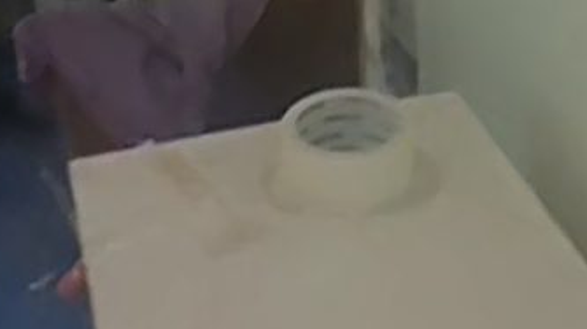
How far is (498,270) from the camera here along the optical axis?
0.789 m

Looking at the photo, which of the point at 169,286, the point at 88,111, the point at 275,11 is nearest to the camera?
the point at 169,286

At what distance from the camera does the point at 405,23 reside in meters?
1.286

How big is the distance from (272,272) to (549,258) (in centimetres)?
18.9

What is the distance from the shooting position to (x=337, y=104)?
2.846 feet

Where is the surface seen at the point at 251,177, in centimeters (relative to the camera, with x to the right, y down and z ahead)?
(-3.2, 1.0, 85.9)

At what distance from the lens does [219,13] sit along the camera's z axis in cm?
111.1

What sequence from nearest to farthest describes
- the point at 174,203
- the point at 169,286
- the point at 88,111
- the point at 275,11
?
the point at 169,286 → the point at 174,203 → the point at 88,111 → the point at 275,11

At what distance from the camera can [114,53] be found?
3.646 feet

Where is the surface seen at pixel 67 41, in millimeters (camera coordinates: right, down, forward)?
(-226, -124, 1128)

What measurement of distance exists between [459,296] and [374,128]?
0.154m

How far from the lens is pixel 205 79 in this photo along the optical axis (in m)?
1.105

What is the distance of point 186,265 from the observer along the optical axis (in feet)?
2.566

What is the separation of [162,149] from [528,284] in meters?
0.305

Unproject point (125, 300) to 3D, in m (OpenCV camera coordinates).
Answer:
(-0.111, 0.090, 0.753)

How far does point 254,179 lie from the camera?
0.856 meters

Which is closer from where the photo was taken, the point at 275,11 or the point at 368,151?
the point at 368,151

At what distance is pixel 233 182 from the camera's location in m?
0.857

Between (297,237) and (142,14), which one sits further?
(142,14)

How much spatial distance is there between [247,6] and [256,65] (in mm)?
261

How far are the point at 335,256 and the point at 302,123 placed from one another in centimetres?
11.8

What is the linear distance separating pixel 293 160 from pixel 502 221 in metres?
0.159

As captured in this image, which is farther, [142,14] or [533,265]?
[142,14]
